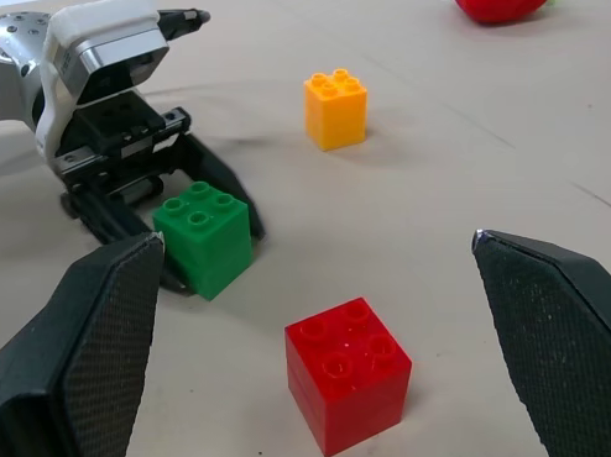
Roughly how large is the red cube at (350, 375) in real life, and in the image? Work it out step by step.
Physical size ≈ 4.6 cm
Opposite edges: (319, 312), (379, 433)
Size in pixels = √((379 - 319)² + (433 - 312)²) = 135 px
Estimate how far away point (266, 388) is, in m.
0.18
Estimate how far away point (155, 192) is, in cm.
27.8
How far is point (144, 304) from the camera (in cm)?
8.9
